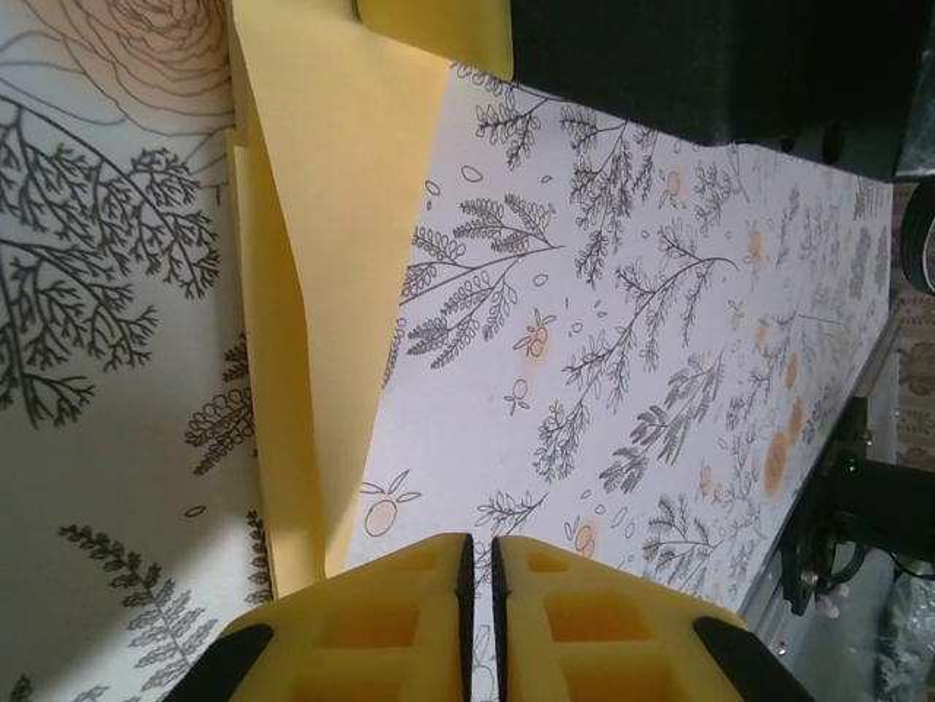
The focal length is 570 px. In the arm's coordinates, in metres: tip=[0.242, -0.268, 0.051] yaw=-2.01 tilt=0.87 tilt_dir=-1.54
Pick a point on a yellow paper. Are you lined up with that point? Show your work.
Yellow paper: at (348, 98)
Spot straight below the gripper: (354, 506)
Error right in the image ≈ -0.002 m
Error up in the image ≈ 0.081 m
Image right, in the arm's axes = (cos(yaw), sin(yaw)) = (cos(-2.01), sin(-2.01)) = (-0.425, -0.905)
Image up, in the arm's axes = (-sin(yaw), cos(yaw)) = (0.905, -0.425)
Move = error right × image right + error up × image up = -0.002 × (-0.425, -0.905) + 0.081 × (0.905, -0.425) = (0.074, -0.033) m
New position = tip + move = (0.242, -0.268) + (0.074, -0.033) = (0.316, -0.301) m
Distance to move = √(0.074² + (-0.033)²) = 0.081 m
Lined up (within 0.02 m)? 0.081 ≥ 0.02, so no
